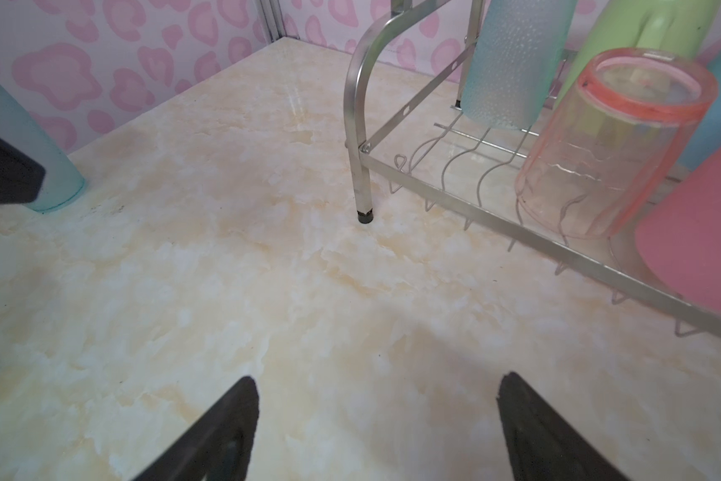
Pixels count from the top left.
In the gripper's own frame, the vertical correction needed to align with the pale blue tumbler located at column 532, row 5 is 13.5 cm up.
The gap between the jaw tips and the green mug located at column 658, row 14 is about 29.7 cm.
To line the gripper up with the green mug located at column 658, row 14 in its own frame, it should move 20.2 cm right and 12.7 cm up.
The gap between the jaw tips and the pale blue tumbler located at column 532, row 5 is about 26.8 cm.
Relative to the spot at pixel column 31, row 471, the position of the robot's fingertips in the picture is higher.
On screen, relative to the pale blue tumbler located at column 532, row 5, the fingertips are lower.
